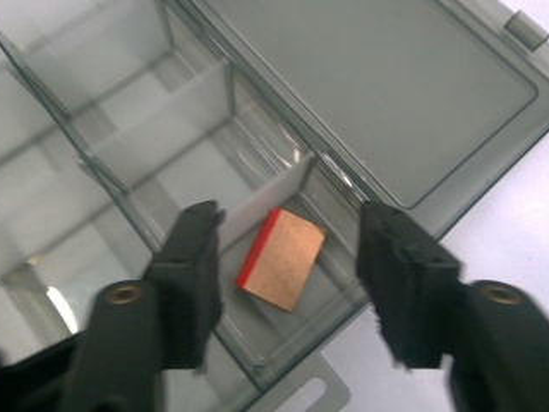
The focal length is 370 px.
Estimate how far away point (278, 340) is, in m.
0.152
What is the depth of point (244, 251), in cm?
16.0
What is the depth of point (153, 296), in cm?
6.6
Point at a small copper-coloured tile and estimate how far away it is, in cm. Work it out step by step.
Location: (283, 258)
Edge pixels: (262, 300), (298, 215)
Apparent size = √((298 − 262)² + (300 − 215)²) = 92 px
True size ≈ 3.6 cm
Depth = focal length × true size ÷ apparent size = 370 × 3.6 ÷ 92 = 14.5 cm
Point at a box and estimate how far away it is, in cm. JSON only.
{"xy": [153, 129], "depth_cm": 14.2}
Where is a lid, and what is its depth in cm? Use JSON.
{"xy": [374, 95], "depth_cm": 17.8}
